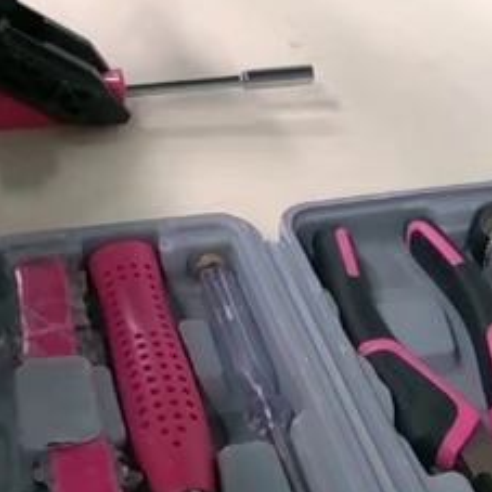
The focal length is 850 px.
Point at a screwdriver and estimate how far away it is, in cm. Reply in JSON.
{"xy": [239, 343], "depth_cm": 26.1}
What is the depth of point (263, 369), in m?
0.252
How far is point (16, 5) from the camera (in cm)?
36.1
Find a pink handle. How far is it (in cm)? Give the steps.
Position in the image: (163, 404)
Endpoints: (118, 381), (187, 364)
Apparent span = √((187 − 118)² + (381 − 364)²) = 71 px
True span ≈ 2.1 cm
Depth = focal length × true span ÷ apparent span = 850 × 2.1 ÷ 71 = 25.1 cm
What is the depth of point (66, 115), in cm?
37.6
